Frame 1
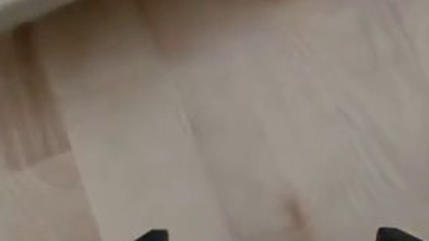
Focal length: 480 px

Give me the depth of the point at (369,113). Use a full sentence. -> Along the camera's viewing axis, the point at (369,113) is 186 mm out.
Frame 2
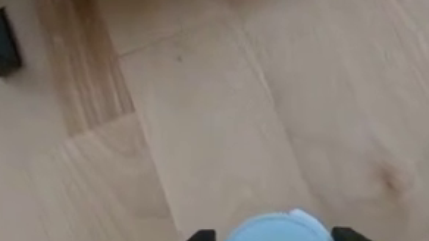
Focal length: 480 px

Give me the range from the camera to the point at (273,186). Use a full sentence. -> The point at (273,186) is at a depth of 161 mm.
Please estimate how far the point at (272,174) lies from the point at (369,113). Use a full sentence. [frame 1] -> The straight-line distance between the point at (272,174) and the point at (369,113) is 45 mm.
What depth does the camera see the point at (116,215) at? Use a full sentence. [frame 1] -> In camera coordinates, the point at (116,215) has a depth of 183 mm.
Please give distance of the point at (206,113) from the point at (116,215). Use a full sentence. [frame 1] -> The point at (206,113) and the point at (116,215) are 53 mm apart.
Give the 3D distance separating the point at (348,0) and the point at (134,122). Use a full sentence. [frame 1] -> A string stretched from the point at (348,0) to the point at (134,122) would measure 101 mm.
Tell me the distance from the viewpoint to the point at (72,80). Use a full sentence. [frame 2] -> Seen from the camera, the point at (72,80) lies at a depth of 181 mm.
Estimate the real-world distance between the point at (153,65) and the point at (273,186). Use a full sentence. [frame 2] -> The point at (153,65) and the point at (273,186) sit about 62 mm from each other.
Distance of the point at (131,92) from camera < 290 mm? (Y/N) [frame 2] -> Y.
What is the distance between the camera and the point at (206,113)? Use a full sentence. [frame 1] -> The scene depth at the point at (206,113) is 191 mm.
